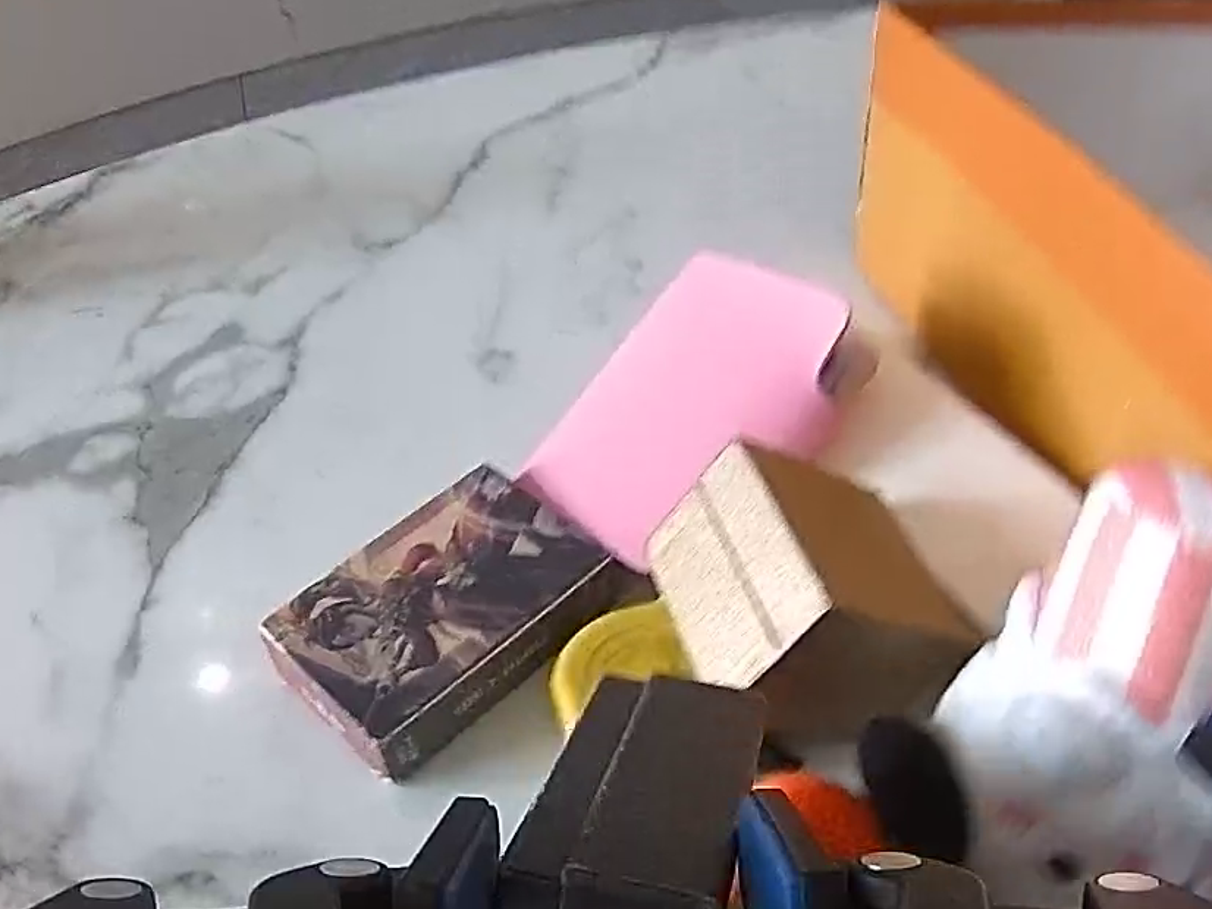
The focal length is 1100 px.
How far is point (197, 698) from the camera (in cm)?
31.1
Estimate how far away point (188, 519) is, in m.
0.360
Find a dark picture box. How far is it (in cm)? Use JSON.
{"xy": [448, 606], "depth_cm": 30.1}
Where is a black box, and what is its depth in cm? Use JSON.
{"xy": [624, 870], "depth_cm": 12.7}
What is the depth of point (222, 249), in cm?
47.6
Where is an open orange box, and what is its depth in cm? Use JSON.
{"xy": [1137, 342], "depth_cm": 27.6}
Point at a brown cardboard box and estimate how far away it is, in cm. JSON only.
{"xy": [815, 591], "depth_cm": 24.4}
